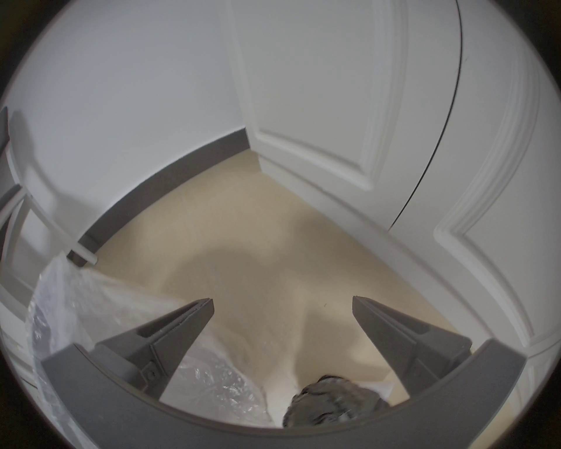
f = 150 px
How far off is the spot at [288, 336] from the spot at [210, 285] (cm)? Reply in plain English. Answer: The segment joining the spot at [210, 285] and the spot at [288, 336] has a length of 17.5 cm.
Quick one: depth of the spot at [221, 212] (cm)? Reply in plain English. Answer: The distance from the camera to the spot at [221, 212] is 39.1 cm.
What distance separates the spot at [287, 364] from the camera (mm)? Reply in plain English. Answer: The camera is separated from the spot at [287, 364] by 181 mm.
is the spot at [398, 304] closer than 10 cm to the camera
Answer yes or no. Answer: no
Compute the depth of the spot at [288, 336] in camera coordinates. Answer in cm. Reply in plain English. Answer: Along the camera's viewing axis, the spot at [288, 336] is 20.8 cm out.
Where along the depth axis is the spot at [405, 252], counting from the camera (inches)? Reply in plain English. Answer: The range from the camera to the spot at [405, 252] is 7.6 in.
